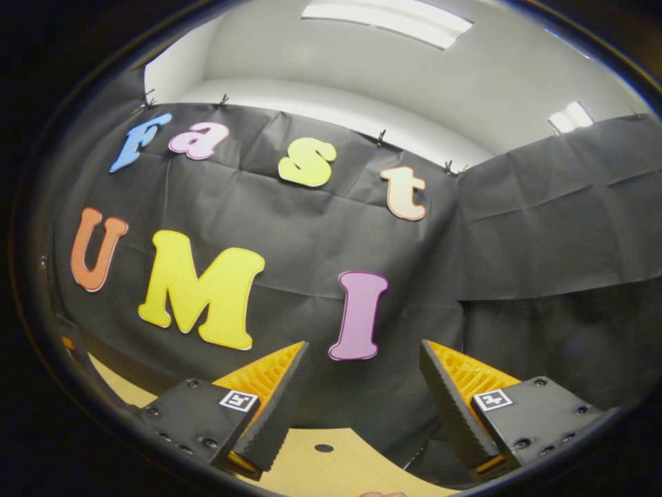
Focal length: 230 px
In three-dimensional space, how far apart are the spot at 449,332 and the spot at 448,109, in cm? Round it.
approx. 200 cm
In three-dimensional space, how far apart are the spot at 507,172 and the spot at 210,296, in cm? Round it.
approx. 117 cm
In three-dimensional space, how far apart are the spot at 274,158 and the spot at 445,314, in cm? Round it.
approx. 90 cm
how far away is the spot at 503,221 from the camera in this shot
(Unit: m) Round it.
approx. 0.66 m
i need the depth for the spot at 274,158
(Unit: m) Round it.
approx. 0.70 m
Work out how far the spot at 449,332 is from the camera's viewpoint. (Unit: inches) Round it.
approx. 28 in
